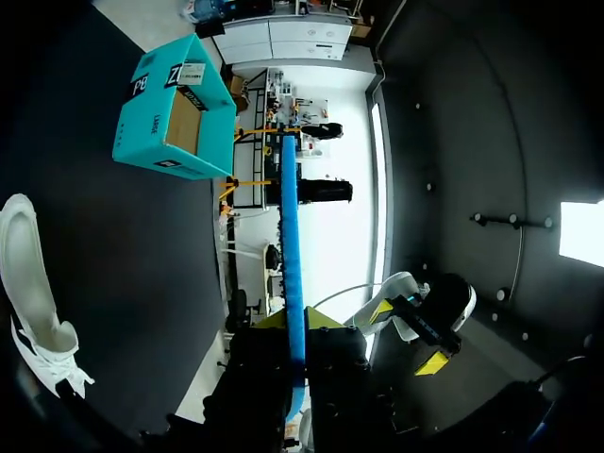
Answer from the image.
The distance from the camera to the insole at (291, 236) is 0.08 m.
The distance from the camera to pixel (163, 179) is 0.46 m.
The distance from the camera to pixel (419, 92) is 2.43 m.
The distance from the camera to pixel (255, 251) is 3.26 m.
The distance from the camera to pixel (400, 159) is 2.84 m.
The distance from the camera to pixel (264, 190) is 2.61 m.
